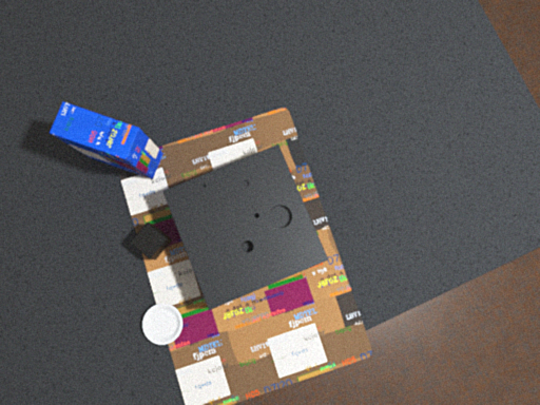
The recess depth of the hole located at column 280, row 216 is 9 mm.
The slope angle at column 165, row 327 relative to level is 0 deg.
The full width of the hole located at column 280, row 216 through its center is 35 mm.
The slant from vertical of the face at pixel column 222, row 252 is 90 deg.
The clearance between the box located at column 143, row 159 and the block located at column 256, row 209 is 47 mm.
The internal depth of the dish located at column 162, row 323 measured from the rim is 7 mm.
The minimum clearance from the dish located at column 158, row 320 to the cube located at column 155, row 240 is 72 mm.
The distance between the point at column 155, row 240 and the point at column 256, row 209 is 170 mm.
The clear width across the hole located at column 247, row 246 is 18 mm.
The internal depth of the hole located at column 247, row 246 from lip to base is 17 mm.
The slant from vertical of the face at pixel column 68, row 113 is 90 deg.
